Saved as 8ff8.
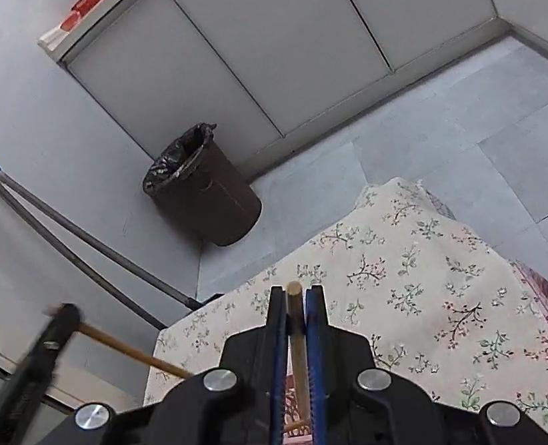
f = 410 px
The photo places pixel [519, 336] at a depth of thirty-five centimetres.
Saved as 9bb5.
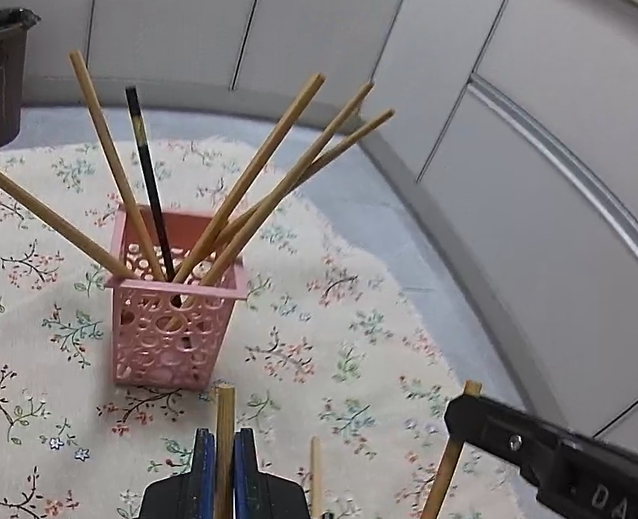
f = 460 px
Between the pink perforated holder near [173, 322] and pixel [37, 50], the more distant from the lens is pixel [37, 50].
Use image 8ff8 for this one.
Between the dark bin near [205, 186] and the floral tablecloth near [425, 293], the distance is seventy-nine centimetres.
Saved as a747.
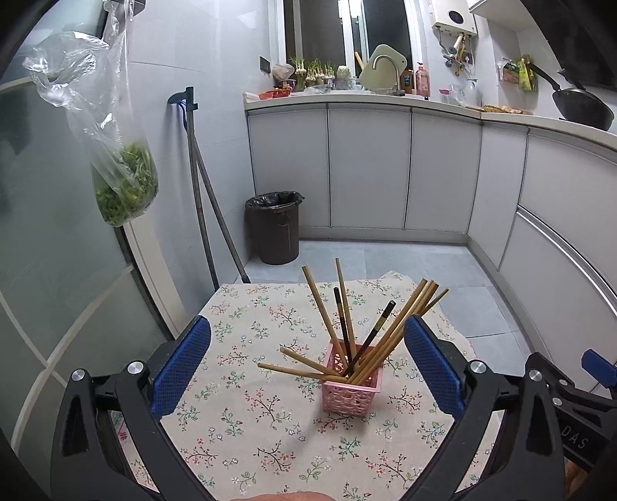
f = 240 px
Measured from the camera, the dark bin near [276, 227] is one hundred five centimetres away.
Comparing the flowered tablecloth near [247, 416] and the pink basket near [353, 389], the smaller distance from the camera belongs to the pink basket.
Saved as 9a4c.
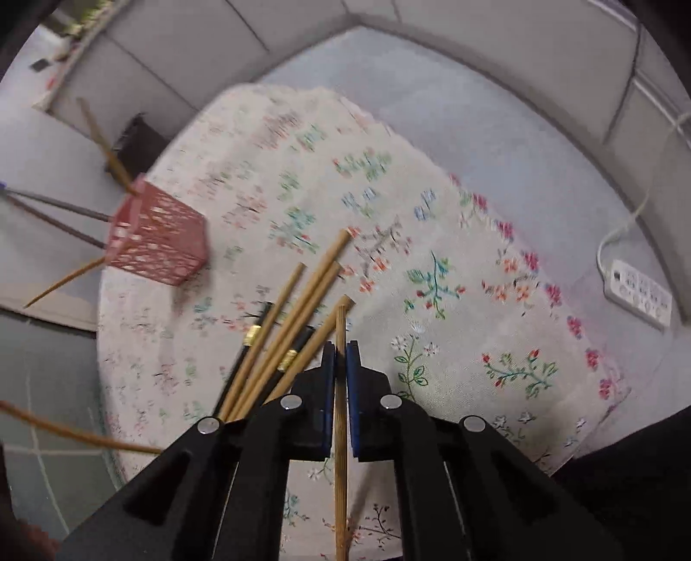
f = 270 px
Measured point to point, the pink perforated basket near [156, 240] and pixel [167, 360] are fifteen centimetres apart.
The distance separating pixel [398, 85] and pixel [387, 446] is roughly eighty centimetres.
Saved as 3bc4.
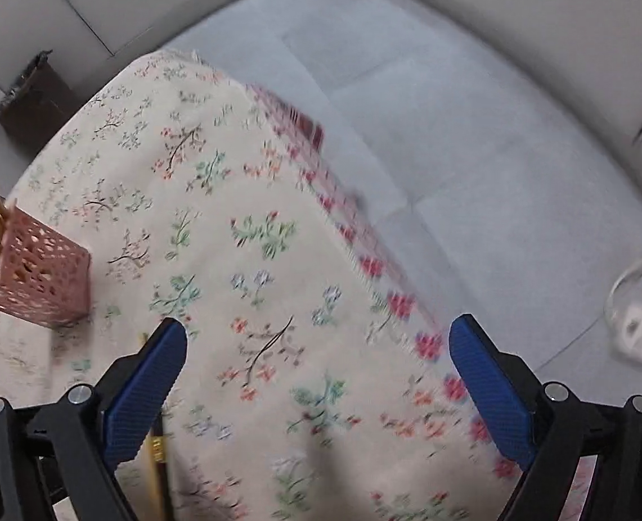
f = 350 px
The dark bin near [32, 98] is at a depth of sixty-four centimetres.
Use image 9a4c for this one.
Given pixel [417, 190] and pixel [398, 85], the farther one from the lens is pixel [398, 85].
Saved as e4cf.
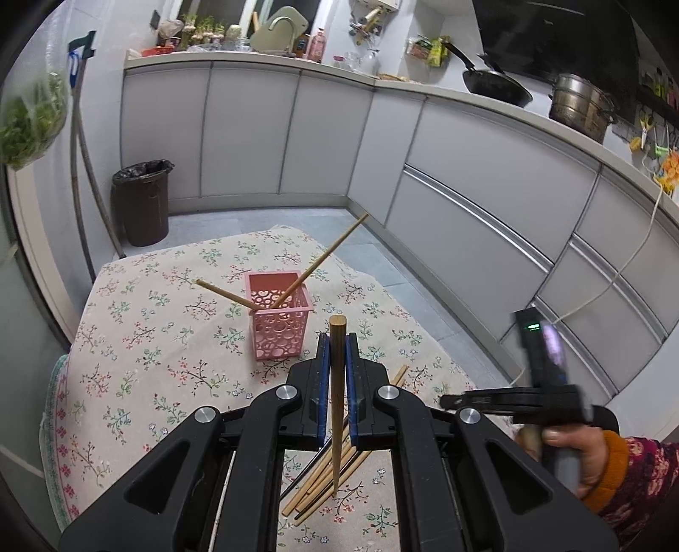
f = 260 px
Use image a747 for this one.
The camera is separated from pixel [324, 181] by one hundred sixteen centimetres.
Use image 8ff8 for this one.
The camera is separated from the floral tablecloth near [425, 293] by forty-five centimetres.
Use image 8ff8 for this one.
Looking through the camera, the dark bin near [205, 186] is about one hundred twelve centimetres away.
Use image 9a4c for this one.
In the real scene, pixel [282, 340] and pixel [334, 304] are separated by five centimetres, point to point.
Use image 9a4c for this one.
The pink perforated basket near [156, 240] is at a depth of twenty centimetres.
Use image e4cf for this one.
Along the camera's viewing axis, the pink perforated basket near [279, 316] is thirty centimetres out.
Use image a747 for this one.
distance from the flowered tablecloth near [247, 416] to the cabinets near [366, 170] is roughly one hundred ten centimetres
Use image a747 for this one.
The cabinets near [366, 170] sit one hundred nine centimetres from the camera.
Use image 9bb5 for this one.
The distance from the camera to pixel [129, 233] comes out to twenty-seven centimetres.
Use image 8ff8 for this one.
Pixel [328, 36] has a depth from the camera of one hundred nine centimetres.
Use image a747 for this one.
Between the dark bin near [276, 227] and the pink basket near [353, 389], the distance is eighty-six centimetres.
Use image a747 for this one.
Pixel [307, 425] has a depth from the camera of twenty-eight centimetres.
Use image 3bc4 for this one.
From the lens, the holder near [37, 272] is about twenty-two centimetres away.
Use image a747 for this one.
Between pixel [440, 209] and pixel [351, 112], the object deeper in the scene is pixel [440, 209].
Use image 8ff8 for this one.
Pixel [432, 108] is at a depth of one hundred ten centimetres.
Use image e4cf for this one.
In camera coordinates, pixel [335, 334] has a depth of eleven centimetres.
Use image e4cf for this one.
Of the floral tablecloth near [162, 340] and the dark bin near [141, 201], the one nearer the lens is the floral tablecloth.
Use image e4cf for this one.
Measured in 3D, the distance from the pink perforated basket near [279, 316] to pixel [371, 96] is one hundred twenty-nine centimetres.
